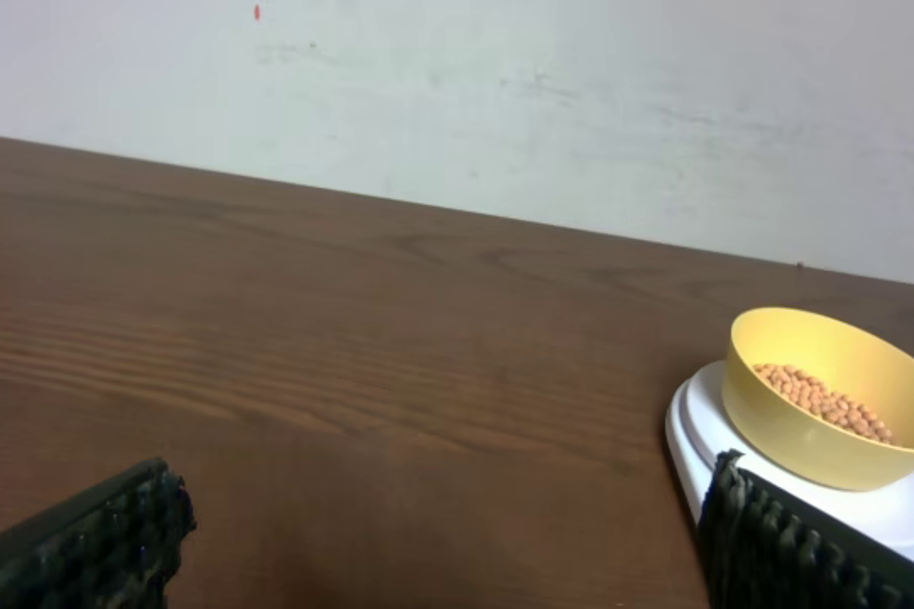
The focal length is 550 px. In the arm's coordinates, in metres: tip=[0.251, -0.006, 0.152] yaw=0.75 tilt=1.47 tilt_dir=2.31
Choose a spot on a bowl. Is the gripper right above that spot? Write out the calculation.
Bowl: pixel (852, 444)
Going straight down, the gripper lands: below the image
Offset right in the image ≈ 0.207 m
Offset up in the image ≈ 0.122 m
Image right, in the arm's axes = (cos(yaw), sin(yaw)) = (cos(0.75), sin(0.75)) = (0.732, 0.682)
Image up, in the arm's axes = (-sin(yaw), cos(yaw)) = (-0.682, 0.732)
Move = offset right × image right + offset up × image up = 0.207 × (0.732, 0.682) + 0.122 × (-0.682, 0.732) = (0.068, 0.230) m
Target = tip + move = (0.251, -0.006) + (0.068, 0.230) = (0.319, 0.224) m
Length of the move = √(0.068² + 0.230²) = 0.240 m
Lined up (within 0.02 m)? 0.240 ≥ 0.02, so no
